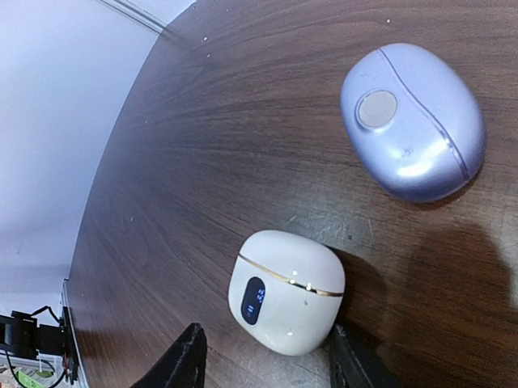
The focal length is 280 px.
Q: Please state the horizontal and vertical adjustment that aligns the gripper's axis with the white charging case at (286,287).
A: right: 0.7 centimeters / up: 2.1 centimeters
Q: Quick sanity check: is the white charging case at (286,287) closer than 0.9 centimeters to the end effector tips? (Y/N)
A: N
